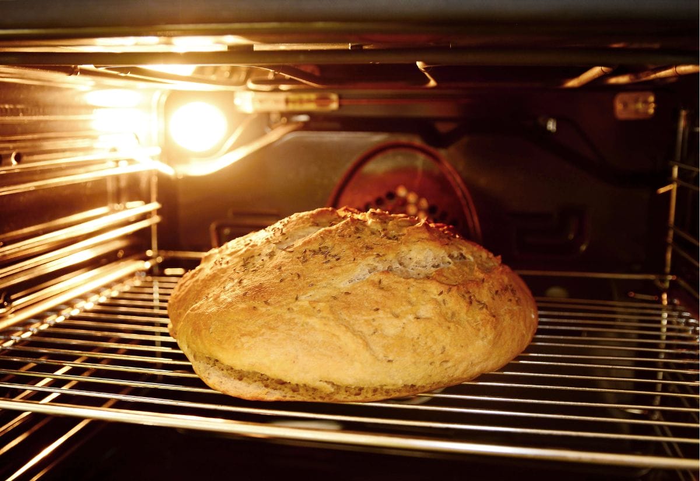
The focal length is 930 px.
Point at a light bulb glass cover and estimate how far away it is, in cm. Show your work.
Position in the image: (198, 126)
Edges: (169, 127), (227, 125)
Apparent span = √((227 - 169)² + (127 - 125)²) = 58 px
Real span ≈ 5.8 cm
Depth = focal length · real span / apparent span = 930 · 5.8 / 58 = 93.0 cm
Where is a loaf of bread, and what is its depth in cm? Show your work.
Position in the image: (350, 309)
Edges: (171, 315), (535, 306)
Apparent span = √((535 - 171)² + (315 - 306)²) = 364 px
Real span ≈ 26.9 cm
Depth = focal length · real span / apparent span = 930 · 26.9 / 364 = 68.7 cm
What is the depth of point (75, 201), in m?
0.82
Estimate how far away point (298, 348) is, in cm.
65.5
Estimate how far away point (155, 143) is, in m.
0.92
